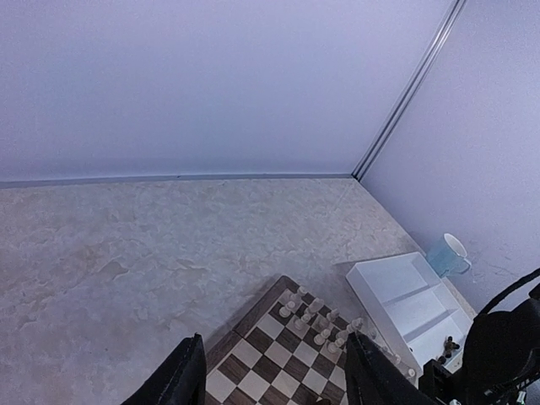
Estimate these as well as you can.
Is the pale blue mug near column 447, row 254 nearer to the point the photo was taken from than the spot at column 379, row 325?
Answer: No.
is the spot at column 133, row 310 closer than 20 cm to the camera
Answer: No.
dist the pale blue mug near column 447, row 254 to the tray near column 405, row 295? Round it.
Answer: 0.16 m.
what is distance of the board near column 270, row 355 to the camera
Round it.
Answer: 0.35 m.
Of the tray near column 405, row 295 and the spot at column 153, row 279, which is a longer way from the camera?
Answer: The tray near column 405, row 295.
